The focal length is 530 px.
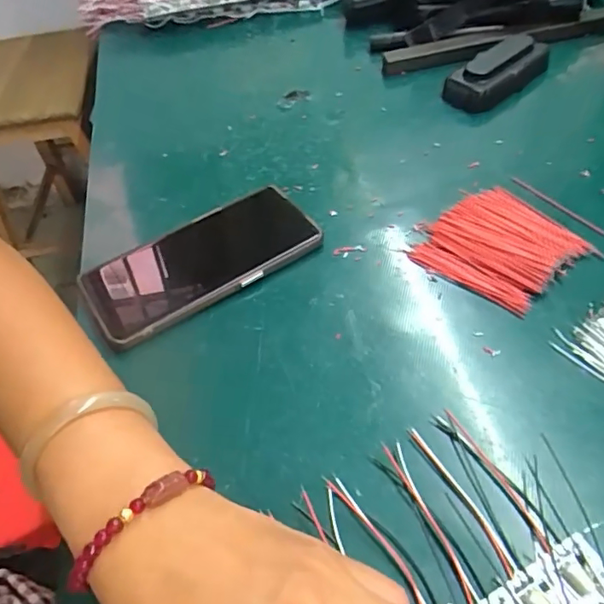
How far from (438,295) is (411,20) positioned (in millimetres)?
329

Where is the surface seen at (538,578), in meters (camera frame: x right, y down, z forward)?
(0.107, 0.126, 0.241)

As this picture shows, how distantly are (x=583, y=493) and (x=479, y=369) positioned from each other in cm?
8.3

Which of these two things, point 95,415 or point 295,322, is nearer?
point 95,415

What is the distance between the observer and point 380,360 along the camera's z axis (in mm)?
325

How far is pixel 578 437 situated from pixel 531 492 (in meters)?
0.042

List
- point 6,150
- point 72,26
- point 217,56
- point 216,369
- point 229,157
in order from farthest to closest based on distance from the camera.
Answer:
point 6,150, point 72,26, point 217,56, point 229,157, point 216,369

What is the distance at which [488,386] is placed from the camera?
0.306 meters

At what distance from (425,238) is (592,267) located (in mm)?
110

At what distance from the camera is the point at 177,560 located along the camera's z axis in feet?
0.629

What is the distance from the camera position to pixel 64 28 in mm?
1088

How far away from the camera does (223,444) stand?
29.5 cm

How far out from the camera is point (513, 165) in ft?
1.370

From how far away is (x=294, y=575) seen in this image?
0.182m

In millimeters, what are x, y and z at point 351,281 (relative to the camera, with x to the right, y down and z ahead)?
(34, -14, 365)

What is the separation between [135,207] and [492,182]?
286 mm

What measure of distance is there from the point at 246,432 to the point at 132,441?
0.083 m

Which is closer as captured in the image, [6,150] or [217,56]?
[217,56]

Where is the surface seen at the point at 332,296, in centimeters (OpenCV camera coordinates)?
(2.0, -0.4, 35.8)

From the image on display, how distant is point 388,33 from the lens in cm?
54.3

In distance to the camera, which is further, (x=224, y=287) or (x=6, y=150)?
(x=6, y=150)

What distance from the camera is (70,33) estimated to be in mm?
1079

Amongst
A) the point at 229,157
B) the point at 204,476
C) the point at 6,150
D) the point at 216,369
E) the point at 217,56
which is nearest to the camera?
the point at 204,476
